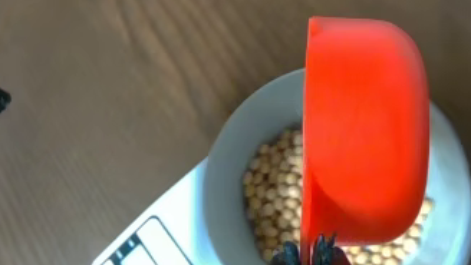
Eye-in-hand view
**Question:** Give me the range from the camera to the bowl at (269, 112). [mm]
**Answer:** That's 244mm.

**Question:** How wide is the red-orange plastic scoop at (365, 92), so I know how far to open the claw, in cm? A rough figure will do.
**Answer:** Close to 3cm.

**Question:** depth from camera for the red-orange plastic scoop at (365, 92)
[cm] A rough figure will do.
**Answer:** Somewhere near 11cm.

